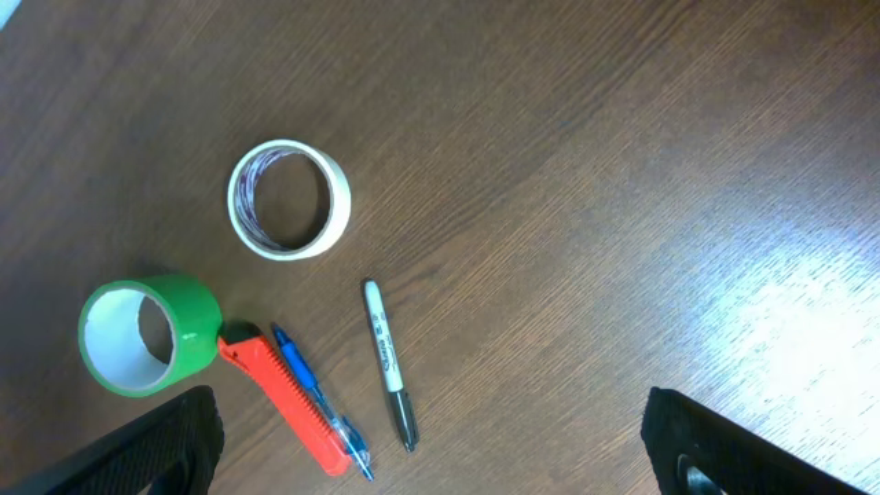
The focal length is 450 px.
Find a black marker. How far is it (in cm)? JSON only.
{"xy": [388, 360], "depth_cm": 34.3}
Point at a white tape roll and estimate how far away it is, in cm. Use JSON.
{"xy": [288, 197], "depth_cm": 36.0}
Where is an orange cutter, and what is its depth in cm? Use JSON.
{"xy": [282, 403], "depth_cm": 35.8}
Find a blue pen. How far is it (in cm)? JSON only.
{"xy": [319, 399], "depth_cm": 35.8}
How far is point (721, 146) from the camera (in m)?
0.31
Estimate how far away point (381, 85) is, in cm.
34.4
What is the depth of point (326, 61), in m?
0.35
